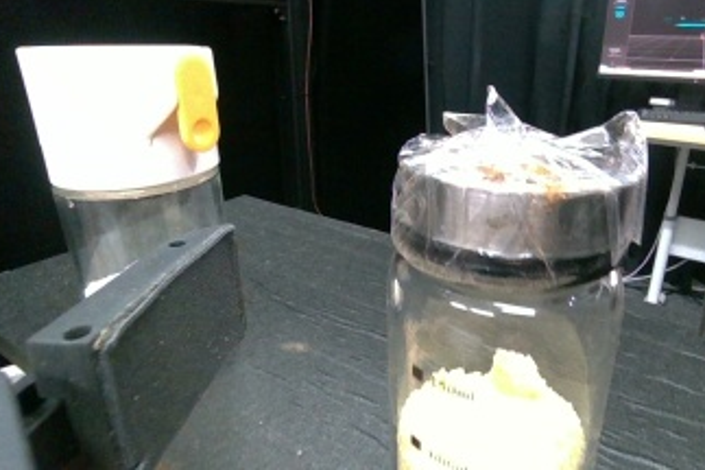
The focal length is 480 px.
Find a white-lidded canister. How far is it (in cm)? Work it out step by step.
Pixel: (121, 97)
Edges: (49, 172), (218, 128)
Size in the image = sqrt((218 - 49)^2 + (172 - 128)^2) = 175 px
Real size ≈ 6.1 cm
Depth = focal length * real size / size in the image = 480 * 6.1 / 175 = 16.7 cm
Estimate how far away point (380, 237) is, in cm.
33.6
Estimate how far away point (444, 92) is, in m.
1.515
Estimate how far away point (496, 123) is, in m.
0.093
